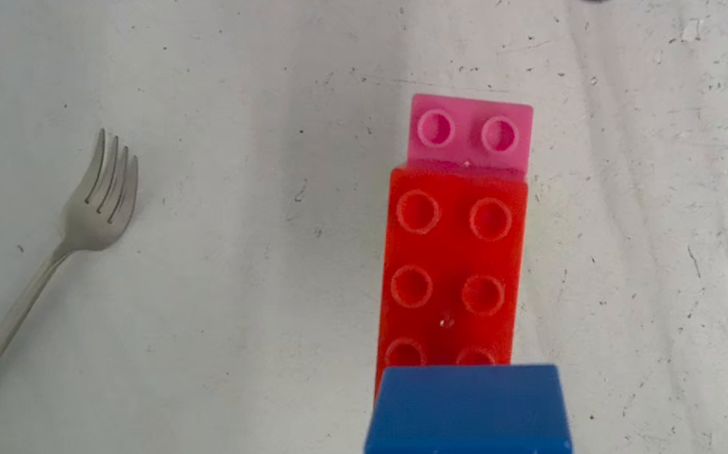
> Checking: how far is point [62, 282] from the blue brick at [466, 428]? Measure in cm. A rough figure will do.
Roughly 24 cm in a straight line.
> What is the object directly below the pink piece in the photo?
A red toy building brick
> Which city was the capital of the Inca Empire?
The capital of the Inca Empire was Cusco.
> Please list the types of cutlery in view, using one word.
Fork
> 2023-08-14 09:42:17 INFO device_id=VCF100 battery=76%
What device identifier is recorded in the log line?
VCF100
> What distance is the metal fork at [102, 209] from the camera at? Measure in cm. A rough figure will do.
The metal fork at [102, 209] sits about 27 cm away.
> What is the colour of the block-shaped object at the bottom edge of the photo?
Blue
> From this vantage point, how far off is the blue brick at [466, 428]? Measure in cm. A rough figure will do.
8 cm or so.
